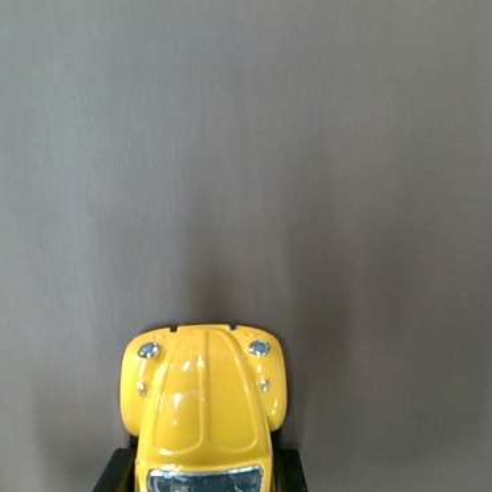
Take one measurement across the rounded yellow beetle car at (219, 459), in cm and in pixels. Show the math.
True span ≈ 3.4 cm
Edges: (137, 459), (271, 459)
Span in the image = 271 − 137 = 134 px
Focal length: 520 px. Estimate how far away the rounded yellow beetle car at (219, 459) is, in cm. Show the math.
Distance = focal length × true span / span in the image = 520 × 3.4 / 134 = 13.2 cm
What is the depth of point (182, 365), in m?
0.133
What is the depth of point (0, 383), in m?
0.156
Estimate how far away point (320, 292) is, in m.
0.157
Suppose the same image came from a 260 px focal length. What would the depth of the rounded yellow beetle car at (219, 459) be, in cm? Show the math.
Distance = focal length × true span / span in the image = 260 × 3.4 / 134 = 6.6 cm
